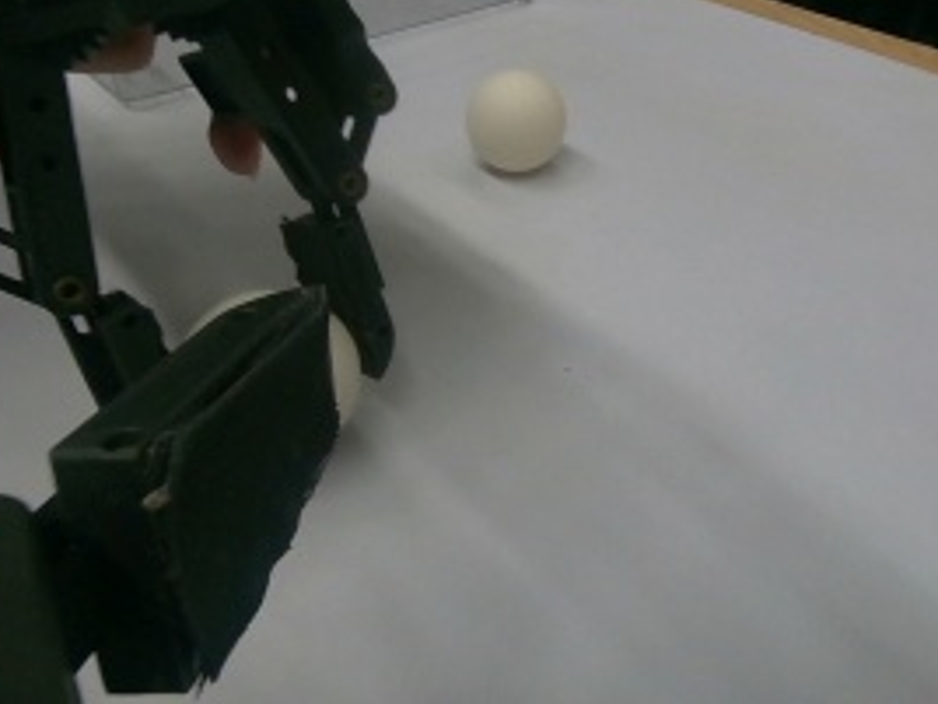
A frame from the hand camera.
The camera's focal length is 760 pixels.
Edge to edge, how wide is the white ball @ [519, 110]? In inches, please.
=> 1.5 in.
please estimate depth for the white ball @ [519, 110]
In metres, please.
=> 0.286 m.
